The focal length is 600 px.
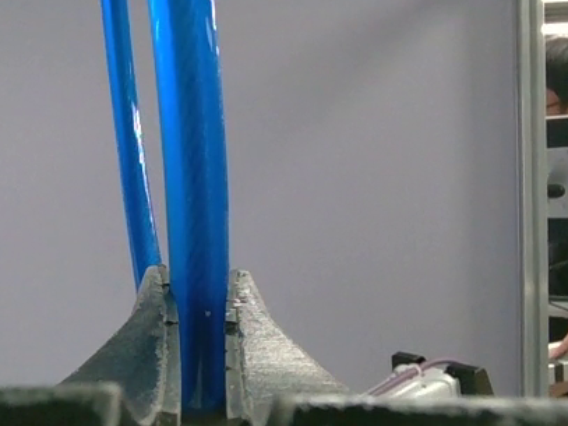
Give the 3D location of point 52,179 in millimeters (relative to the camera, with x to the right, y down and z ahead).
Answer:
(-333, -48, 830)

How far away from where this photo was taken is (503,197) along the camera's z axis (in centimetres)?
83.2

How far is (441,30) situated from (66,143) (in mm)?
538

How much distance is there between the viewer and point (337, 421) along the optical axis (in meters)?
0.035

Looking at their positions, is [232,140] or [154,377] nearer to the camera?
[154,377]

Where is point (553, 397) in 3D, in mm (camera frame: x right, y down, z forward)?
(426, 295, 1013)

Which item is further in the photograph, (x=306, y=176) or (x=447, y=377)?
(x=306, y=176)

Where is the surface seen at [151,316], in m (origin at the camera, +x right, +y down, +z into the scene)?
(-0.024, 0.019, 0.107)

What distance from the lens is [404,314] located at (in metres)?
0.837

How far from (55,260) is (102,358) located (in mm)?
808

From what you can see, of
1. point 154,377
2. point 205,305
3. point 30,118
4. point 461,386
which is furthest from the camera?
point 30,118

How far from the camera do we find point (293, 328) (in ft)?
2.745

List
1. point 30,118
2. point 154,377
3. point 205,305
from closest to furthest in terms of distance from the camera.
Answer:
point 154,377
point 205,305
point 30,118

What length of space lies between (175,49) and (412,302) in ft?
2.527

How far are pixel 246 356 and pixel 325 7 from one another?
79.0 cm

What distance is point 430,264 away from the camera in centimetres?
83.5

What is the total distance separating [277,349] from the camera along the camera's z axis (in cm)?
9.4

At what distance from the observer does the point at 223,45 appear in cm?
82.0

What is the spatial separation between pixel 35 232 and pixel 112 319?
0.168 metres

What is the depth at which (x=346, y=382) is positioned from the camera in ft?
2.756

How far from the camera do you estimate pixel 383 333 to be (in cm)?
83.8

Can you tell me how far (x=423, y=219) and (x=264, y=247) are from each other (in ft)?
0.711

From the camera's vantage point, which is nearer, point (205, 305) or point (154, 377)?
point (154, 377)
